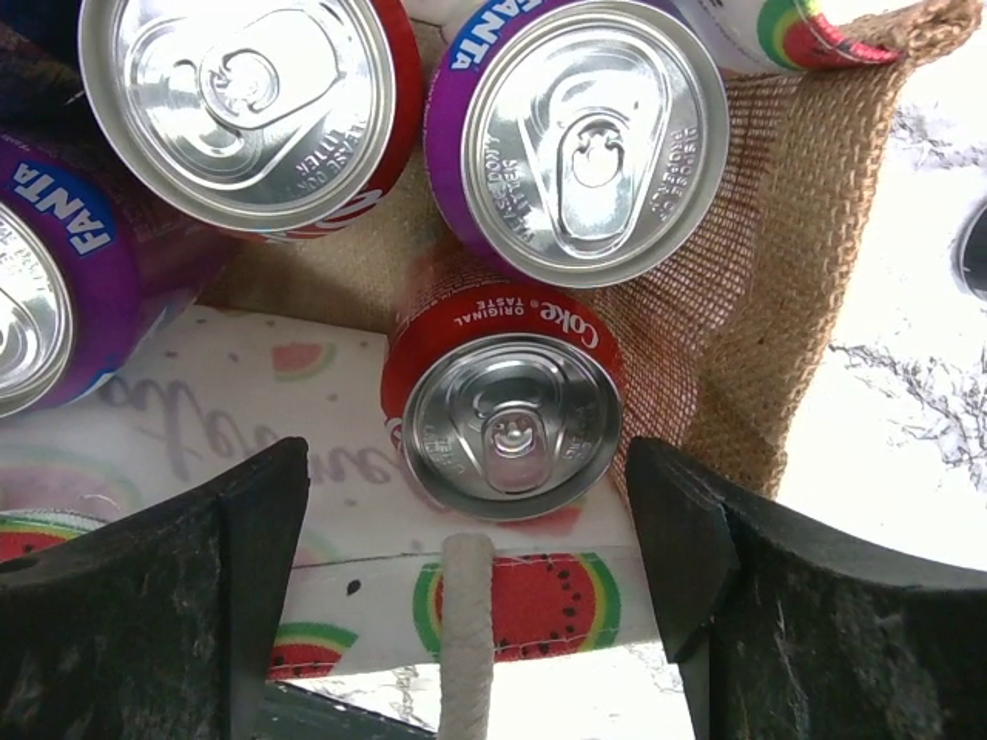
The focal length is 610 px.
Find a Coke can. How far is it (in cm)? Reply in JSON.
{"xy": [501, 376], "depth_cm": 13.9}
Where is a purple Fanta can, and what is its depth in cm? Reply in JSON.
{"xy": [101, 262], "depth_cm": 12.7}
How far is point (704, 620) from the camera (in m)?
0.099
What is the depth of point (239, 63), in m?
0.106
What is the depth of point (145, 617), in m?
0.078
